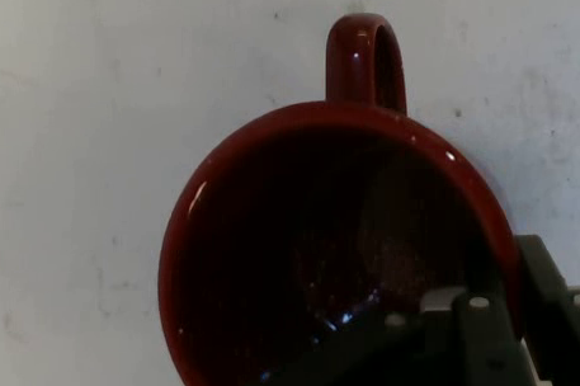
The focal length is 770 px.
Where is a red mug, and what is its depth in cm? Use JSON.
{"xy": [334, 211], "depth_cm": 24.6}
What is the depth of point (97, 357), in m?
0.308
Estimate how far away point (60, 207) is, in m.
0.324
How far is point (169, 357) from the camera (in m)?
0.303
